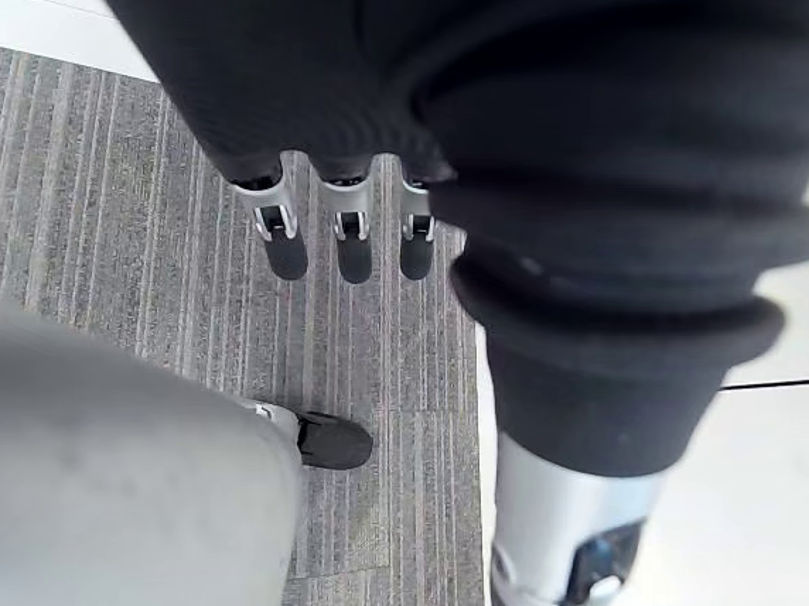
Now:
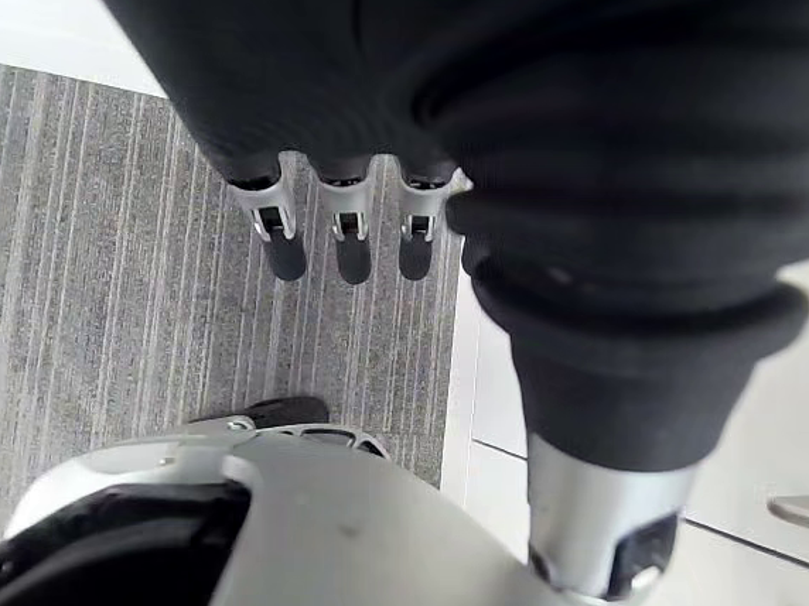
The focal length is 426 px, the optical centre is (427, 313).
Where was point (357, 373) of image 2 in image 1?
[390, 353]
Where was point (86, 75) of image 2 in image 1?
[113, 67]
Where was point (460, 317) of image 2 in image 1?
hidden
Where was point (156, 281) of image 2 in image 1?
[189, 267]
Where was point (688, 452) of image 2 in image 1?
on the gripper
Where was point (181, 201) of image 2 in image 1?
[211, 188]
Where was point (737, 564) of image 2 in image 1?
out of view
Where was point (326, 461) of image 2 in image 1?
moved
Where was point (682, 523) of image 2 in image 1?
[768, 390]
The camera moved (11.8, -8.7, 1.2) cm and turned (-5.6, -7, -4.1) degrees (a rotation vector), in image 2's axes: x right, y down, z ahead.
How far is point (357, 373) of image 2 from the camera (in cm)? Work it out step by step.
Match in image 1: (390, 353)
Lens distortion: small
Without the rotation = (390, 353) rotated by (5.6, 7, 4.1) degrees = (441, 310)
Shift in x = 441 - 357 = 84 px
Pixels from centre = 441 - 427 = 14 px
Depth = (focal length × move right - pixels from centre × move ahead) / shift = (426 × 11.8 - 14 × 1.2) / 84 = (5026.8 - 16.8) / 84 = 5010 / 84 = 59.6 cm
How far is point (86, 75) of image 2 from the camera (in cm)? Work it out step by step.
Match in image 1: (113, 67)
Lens distortion: small
Without the rotation = (113, 67) rotated by (5.6, 7, 4.1) degrees = (189, 10)
Shift in x = 189 - 86 = 103 px
Pixels from centre = 189 - 427 = -238 px
Depth = (focal length × move right - pixels from centre × move ahead) / shift = (426 × 11.8 - (-238) × 1.2) / 103 = (5026.8 - (-285.6)) / 103 = 5312.4 / 103 = 51.6 cm
